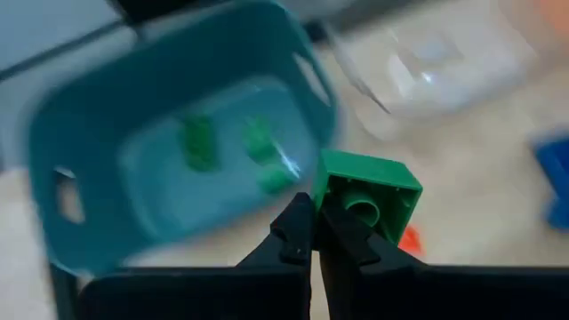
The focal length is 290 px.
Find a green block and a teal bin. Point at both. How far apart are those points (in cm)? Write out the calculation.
Green block: pixel (392, 194), depth ≈ 9.8 cm
Teal bin: pixel (188, 129), depth ≈ 35.8 cm
Offset in the image plane ≈ 16.7 cm
Depth offset = 35.8 - 9.8 = 26.0 cm
Straight-line distance = √(offset in the image plane² + depth offset²) = √(16.7² + 26.0²) = 30.9 cm
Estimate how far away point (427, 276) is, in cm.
3.6
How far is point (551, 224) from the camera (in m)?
0.307
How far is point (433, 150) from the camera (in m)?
0.339
